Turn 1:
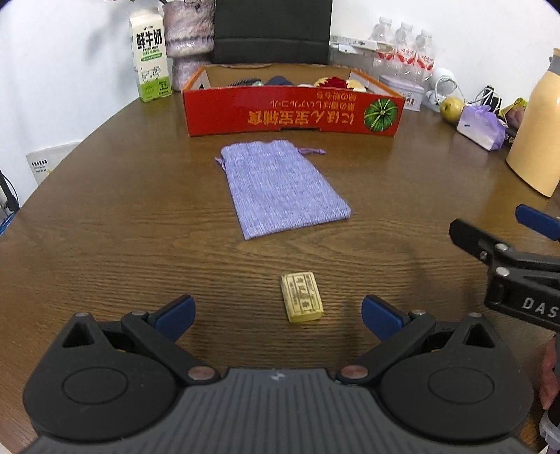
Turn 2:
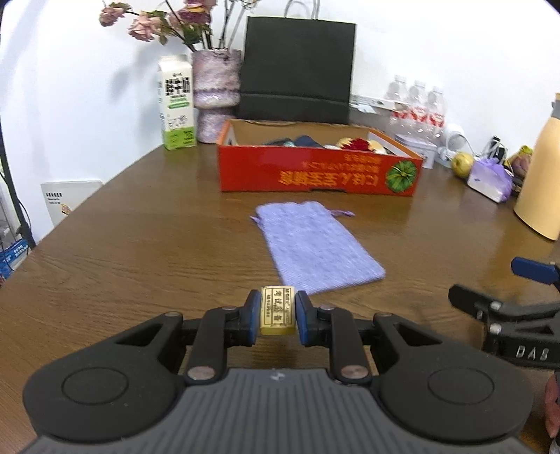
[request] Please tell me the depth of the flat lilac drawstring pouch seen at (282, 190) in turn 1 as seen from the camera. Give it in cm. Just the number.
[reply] 24.9
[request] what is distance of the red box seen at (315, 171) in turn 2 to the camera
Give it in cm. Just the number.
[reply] 36.5
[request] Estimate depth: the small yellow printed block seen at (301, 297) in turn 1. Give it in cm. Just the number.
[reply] 16.0
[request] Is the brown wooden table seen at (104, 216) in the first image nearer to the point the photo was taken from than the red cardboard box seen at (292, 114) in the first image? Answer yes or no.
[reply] yes
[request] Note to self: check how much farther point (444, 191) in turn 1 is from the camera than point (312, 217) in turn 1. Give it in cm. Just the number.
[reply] 5.6
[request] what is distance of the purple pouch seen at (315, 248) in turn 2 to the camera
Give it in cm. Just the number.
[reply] 26.3
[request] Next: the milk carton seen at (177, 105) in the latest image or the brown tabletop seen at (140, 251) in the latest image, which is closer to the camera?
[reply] brown tabletop
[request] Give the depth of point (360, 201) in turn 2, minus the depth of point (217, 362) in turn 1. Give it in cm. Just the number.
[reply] 23.5
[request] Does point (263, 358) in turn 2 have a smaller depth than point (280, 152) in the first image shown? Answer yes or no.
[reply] yes
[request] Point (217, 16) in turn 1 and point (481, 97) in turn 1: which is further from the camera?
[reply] point (481, 97) in turn 1
